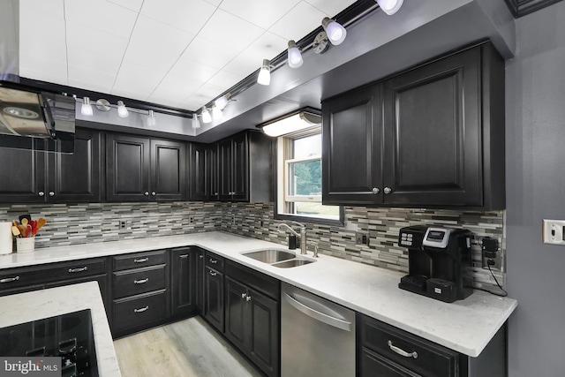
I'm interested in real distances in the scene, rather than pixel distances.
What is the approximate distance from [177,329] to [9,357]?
7.13 ft

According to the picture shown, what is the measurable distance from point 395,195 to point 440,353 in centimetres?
78

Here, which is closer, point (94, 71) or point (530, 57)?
point (530, 57)

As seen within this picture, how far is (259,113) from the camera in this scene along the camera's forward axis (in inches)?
94.7

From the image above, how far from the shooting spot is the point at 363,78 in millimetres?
1642

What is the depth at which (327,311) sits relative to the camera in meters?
1.55

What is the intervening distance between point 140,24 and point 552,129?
225cm

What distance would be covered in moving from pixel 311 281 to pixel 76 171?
2691 mm

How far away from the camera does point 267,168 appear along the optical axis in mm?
3080

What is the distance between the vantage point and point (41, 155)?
2.65 m

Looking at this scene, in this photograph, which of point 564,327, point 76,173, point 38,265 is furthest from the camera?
point 76,173

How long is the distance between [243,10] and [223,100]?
2.81 feet

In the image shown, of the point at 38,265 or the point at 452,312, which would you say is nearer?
the point at 452,312

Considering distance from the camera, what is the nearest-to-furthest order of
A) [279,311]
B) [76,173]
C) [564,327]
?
[564,327] → [279,311] → [76,173]

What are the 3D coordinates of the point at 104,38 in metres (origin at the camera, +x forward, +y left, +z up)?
(1.75, 1.14, 0.96)

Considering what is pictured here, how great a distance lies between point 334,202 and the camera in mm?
1947

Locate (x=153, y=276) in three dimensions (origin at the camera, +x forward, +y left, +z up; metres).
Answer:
(2.93, 1.40, -0.95)

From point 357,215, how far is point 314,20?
1.40 meters

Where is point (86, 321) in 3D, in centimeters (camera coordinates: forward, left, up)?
(121, 88, -59)

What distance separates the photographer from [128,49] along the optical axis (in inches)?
73.9

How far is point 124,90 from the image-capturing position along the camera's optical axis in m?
2.61

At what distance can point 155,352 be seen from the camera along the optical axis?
8.17 feet
